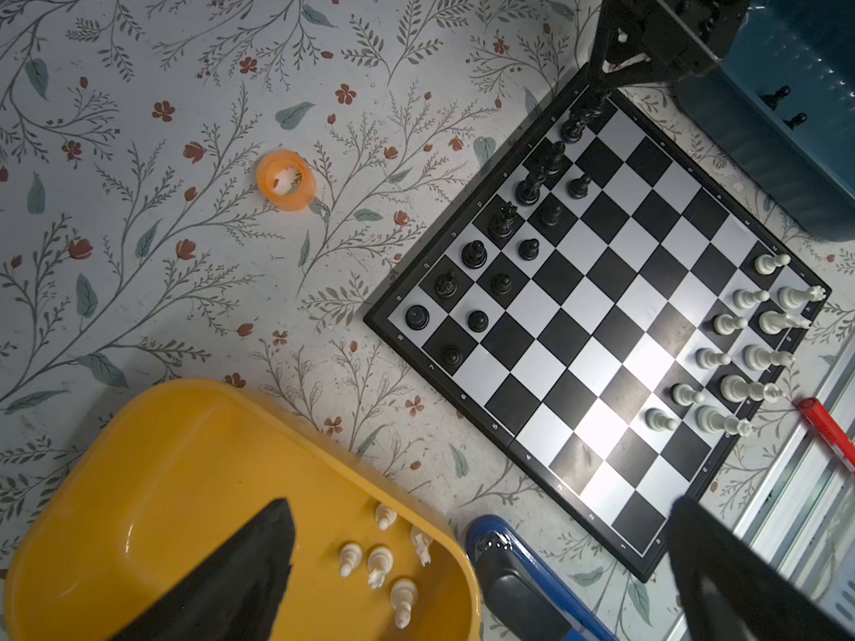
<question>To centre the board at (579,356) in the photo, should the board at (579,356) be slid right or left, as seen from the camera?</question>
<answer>left</answer>
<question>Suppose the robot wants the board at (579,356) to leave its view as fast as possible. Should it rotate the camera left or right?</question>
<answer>left</answer>
